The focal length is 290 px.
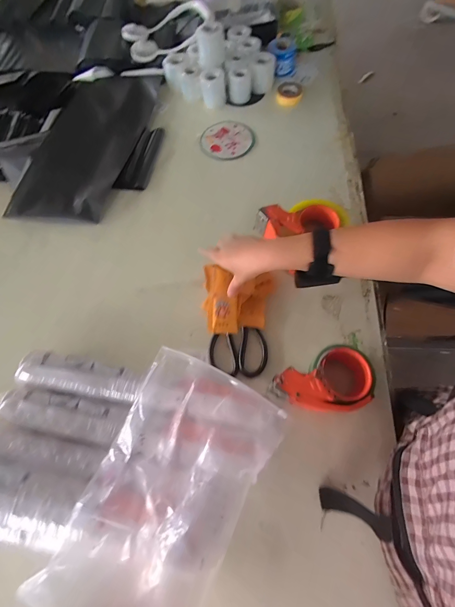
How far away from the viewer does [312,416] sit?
49.4 cm

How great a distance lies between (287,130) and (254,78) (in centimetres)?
20.3

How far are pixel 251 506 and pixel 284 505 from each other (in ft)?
0.159

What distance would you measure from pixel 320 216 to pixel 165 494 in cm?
53.3

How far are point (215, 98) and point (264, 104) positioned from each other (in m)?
0.135

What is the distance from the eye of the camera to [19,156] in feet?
2.274

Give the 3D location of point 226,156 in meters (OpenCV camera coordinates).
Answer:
(-0.003, -0.371, 0.733)

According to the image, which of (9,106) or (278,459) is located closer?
(278,459)

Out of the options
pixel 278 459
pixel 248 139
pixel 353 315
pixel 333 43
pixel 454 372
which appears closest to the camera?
pixel 278 459

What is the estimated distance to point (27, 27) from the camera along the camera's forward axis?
3.051 feet

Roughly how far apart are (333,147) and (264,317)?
1.574 feet

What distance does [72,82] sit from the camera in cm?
84.1

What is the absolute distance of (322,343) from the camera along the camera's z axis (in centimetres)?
53.1

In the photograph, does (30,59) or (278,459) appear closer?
(278,459)

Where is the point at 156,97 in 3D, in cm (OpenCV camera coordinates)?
(-19.7, -57.3, 81.1)

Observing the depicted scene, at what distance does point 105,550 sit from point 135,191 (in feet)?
2.162

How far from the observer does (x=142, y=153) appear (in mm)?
737

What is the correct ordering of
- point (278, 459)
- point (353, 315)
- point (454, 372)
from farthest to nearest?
point (454, 372), point (353, 315), point (278, 459)

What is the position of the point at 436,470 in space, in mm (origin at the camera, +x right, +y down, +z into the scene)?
(191, 152, 265)

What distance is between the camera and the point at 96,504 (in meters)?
0.324

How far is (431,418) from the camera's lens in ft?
1.030

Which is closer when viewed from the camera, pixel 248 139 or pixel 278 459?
pixel 278 459

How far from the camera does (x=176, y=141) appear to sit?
0.751 metres
